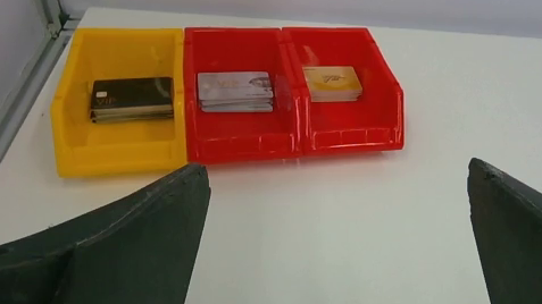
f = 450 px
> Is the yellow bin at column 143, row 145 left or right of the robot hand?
left
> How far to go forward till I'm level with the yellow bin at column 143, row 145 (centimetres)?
18.2 cm
